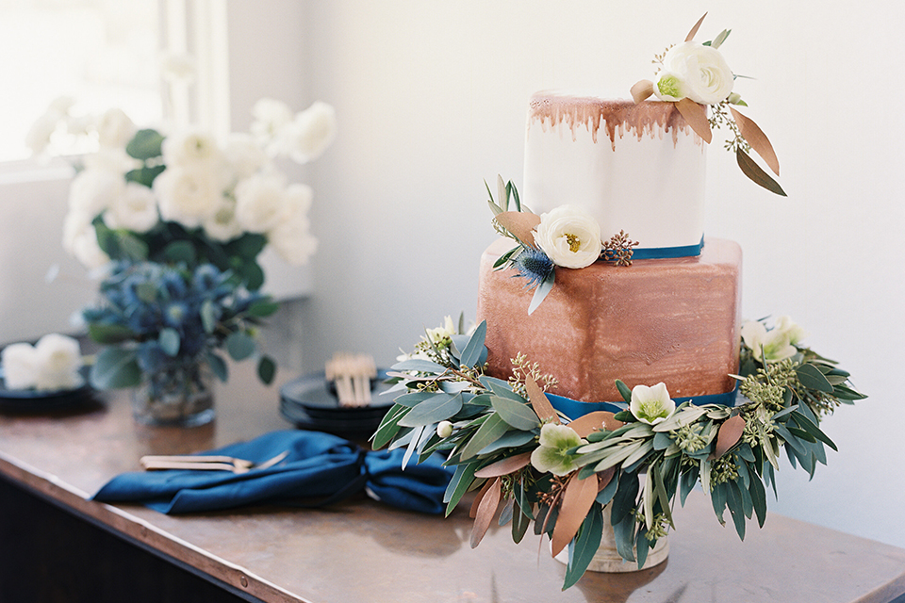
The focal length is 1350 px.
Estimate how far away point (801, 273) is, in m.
1.615
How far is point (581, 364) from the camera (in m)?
1.323
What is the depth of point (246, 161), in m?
1.969
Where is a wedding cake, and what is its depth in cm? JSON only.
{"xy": [608, 296], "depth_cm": 130.9}
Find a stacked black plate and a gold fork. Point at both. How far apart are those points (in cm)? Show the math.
Stacked black plate: at (327, 409), depth ≈ 185.3 cm
Gold fork: at (206, 462), depth ≈ 173.9 cm
Gap across the image ≈ 15.7 cm
Depth gap = 185.3 - 173.9 = 11.4 cm
Distance = √(gap across the image² + depth gap²) = √(15.7² + 11.4²) = 19.4 cm
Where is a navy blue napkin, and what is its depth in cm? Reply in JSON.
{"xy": [287, 478], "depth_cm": 161.3}
